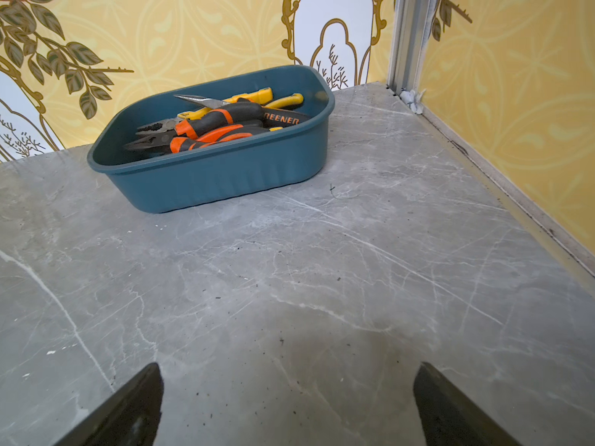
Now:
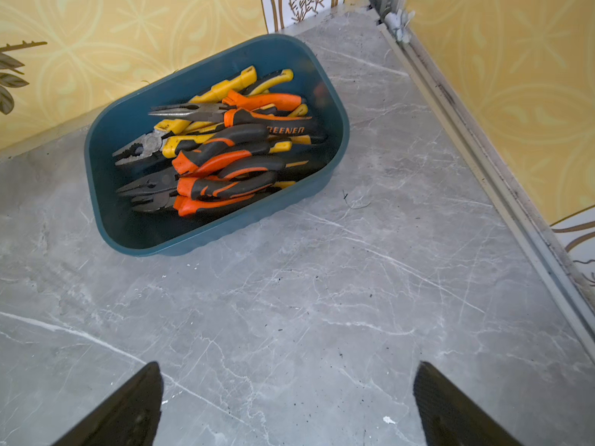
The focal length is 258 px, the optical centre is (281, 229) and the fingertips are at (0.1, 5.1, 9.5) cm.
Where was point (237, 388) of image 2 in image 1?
[137, 354]
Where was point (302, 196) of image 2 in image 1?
[284, 174]
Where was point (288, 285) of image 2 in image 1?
[245, 255]
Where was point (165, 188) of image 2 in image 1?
[161, 144]
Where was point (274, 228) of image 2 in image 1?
[251, 206]
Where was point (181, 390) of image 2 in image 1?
[76, 342]
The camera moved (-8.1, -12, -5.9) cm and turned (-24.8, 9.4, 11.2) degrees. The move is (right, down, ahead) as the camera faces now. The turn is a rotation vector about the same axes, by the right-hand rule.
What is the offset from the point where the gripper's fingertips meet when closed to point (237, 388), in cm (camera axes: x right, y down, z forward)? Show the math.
In image 1: (137, 354)
Lens distortion: small
With the camera's turn undone = (137, 354) rotated by (24.8, -9.4, -11.2) degrees = (116, 268)
Shift in x = 116 - 237 = -121 px
Pixels from centre = 116 - 281 = -165 px
Depth = (focal length × move right - pixels from centre × move ahead) / shift = (258 × (-8.1) - (-165) × (-5.9)) / (-121) = (-2089.8 - 973.5) / (-121) = -3063.3 / (-121) = 25.3 cm
Right of the camera ≈ -4.4 cm
Down from the camera ≈ 14.5 cm
Offset = (right, down, depth) - fingertips = (-4.4, 14.5, 25.3) - (0.1, 5.1, 9.5) = (-4.5, 9.4, 15.8) cm
Would the fingertips close on that exact spot? no
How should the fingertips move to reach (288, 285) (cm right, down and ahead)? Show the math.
In image 1: (245, 255)
Lens distortion: small
With the camera's turn undone = (245, 255) rotated by (24.8, -9.4, -11.2) degrees = (192, 151)
Shift in y = 151 - 285 = -134 px
Pixels from centre = 151 - 229 = -78 px
Depth = (focal length × move down - pixels from centre × move ahead) / shift = (258 × (-12) - (-78) × (-5.9)) / (-134) = (-3096 - 460.2) / (-134) = -3556.2 / (-134) = 26.5 cm
Right of the camera ≈ 0.7 cm
Down from the camera ≈ 5.4 cm
Offset = (right, down, depth) - fingertips = (0.7, 5.4, 26.5) - (0.1, 5.1, 9.5) = (0.6, 0.3, 17.0) cm
Would the fingertips close on that exact spot? no
